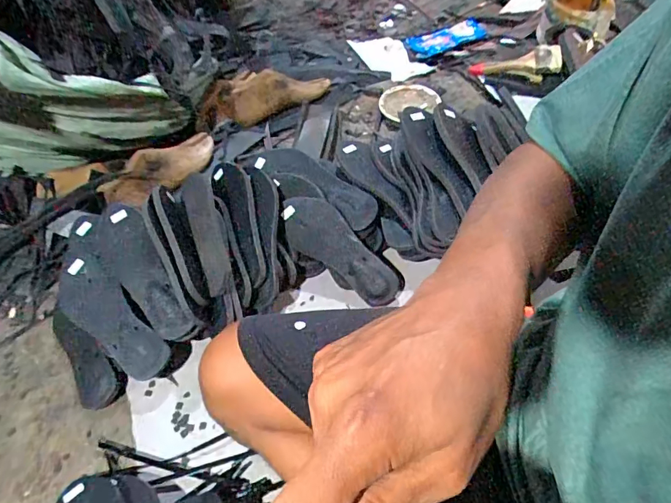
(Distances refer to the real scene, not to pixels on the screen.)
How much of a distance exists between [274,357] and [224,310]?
0.723 ft

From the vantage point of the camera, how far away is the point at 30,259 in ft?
2.69

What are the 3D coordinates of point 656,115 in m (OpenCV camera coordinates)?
(0.172, -0.073, 0.238)

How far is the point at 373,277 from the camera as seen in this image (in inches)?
28.57

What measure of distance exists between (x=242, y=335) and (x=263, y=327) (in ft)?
0.09

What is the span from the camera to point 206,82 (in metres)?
0.95

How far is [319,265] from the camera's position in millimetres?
745

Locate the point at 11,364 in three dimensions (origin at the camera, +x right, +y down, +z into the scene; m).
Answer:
(-0.524, 0.183, 0.737)

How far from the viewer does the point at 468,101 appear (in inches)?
38.40

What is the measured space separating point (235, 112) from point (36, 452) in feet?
2.38

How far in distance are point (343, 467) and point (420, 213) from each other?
0.57 m

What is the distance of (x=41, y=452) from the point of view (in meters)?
0.65

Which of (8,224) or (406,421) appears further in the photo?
(8,224)

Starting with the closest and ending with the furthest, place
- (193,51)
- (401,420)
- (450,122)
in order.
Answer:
(401,420)
(450,122)
(193,51)

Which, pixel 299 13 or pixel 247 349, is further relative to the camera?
pixel 299 13

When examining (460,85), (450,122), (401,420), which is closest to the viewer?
(401,420)

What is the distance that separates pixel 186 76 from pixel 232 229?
0.39 metres

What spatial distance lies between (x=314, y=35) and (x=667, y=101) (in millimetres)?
1166

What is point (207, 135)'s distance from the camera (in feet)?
3.16

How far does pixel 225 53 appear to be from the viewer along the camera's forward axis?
3.370 feet

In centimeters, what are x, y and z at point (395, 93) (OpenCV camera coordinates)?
(13.5, -35.5, 101.2)

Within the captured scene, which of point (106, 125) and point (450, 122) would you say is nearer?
point (450, 122)

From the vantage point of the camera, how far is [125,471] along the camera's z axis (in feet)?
2.04
